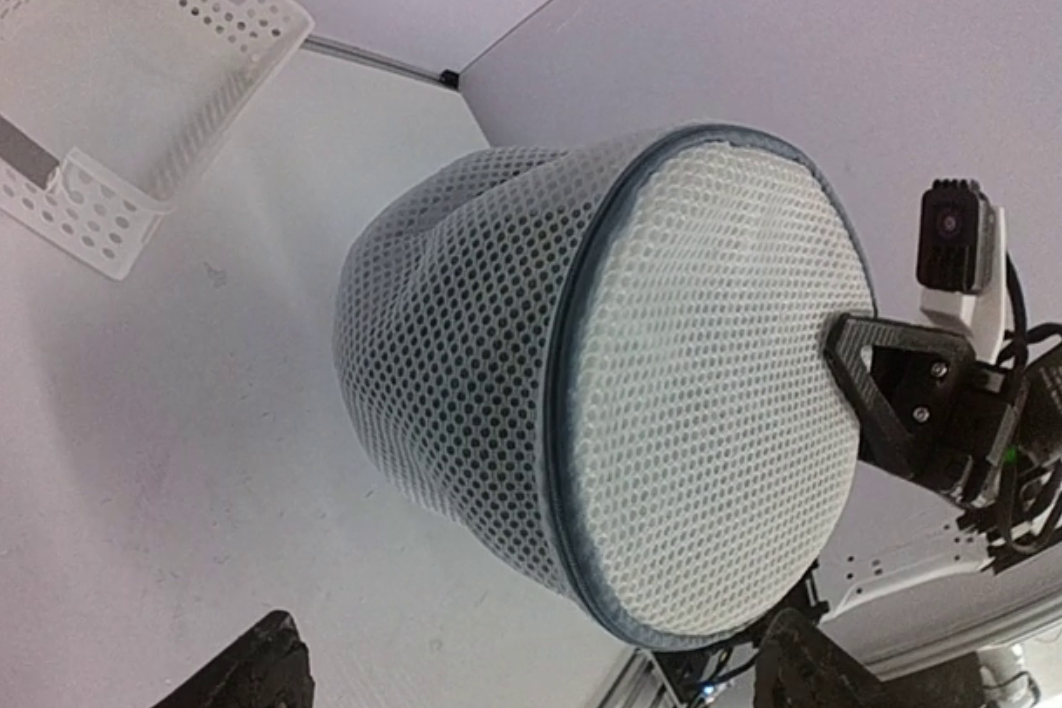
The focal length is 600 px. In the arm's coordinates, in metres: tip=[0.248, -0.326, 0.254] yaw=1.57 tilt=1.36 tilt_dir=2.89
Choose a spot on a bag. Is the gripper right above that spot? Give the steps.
Bag: at (642, 389)
Spot straight below the gripper: (144, 698)
Error right in the picture ≈ 0.025 m
Error up in the picture ≈ 0.069 m
Picture right, in the arm's axes = (cos(yaw), sin(yaw)) = (cos(1.57), sin(1.57)) = (0.001, 1.000)
Picture up, in the arm's axes = (-sin(yaw), cos(yaw)) = (-1.000, 0.001)
Move = error right · picture right + error up · picture up = 0.025 · (0.001, 1.000) + 0.069 · (-1.000, 0.001) = (-0.069, 0.025) m
Target = tip + move = (0.248, -0.326) + (-0.069, 0.025) = (0.179, -0.301) m
Length of the move = √((-0.069)² + 0.025²) = 0.073 m
Lined up (within 0.02 m)? 0.073 ≥ 0.02, so no
